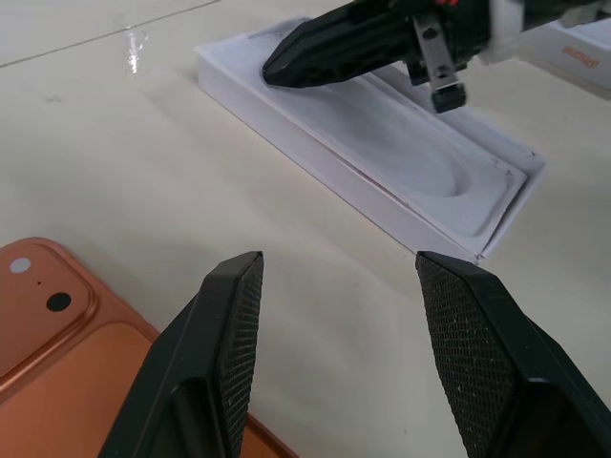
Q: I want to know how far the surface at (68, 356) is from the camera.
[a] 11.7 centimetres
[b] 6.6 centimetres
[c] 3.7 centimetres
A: [a] 11.7 centimetres
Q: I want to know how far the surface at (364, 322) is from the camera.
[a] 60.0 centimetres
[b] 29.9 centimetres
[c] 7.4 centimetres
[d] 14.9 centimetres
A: [d] 14.9 centimetres
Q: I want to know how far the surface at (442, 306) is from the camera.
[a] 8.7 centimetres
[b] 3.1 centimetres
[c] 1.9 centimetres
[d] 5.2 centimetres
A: [a] 8.7 centimetres
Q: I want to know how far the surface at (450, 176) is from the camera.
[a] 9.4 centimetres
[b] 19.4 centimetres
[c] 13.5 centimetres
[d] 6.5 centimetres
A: [b] 19.4 centimetres
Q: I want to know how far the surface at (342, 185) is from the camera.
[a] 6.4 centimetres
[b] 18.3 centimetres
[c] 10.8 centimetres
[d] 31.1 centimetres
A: [b] 18.3 centimetres
